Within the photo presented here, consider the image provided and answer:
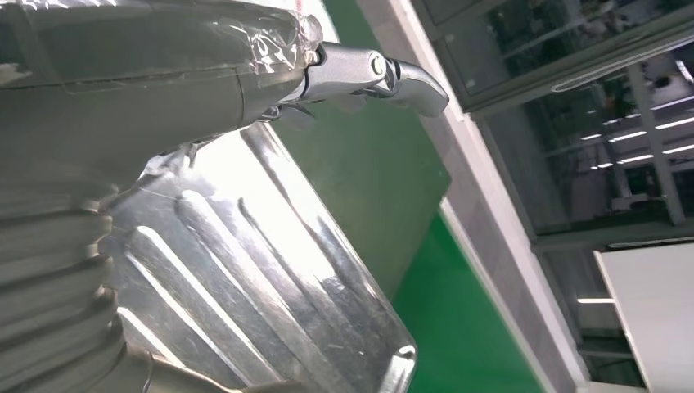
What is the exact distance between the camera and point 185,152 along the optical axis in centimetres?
27.7

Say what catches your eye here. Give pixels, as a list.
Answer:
- ribbed tray [270,277]

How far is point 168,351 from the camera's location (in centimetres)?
23.9
